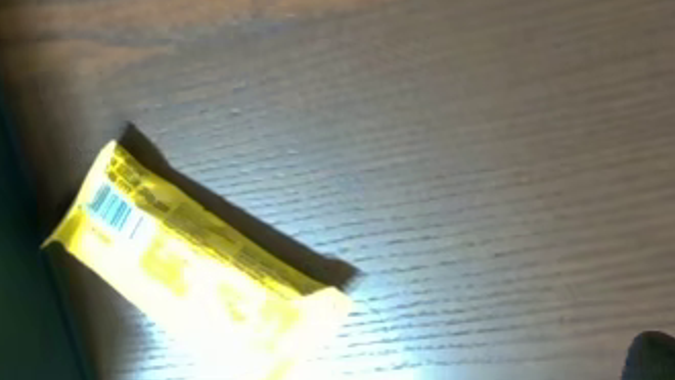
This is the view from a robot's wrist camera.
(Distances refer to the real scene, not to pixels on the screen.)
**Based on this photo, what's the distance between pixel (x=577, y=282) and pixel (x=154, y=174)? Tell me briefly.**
~172mm

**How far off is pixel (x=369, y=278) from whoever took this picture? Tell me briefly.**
It's roughly 274mm from the lens.

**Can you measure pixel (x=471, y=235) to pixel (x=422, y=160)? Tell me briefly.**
Around 36mm.

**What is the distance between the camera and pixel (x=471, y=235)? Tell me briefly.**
Approximately 263mm.

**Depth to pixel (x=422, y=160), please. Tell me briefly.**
Depth: 257mm.

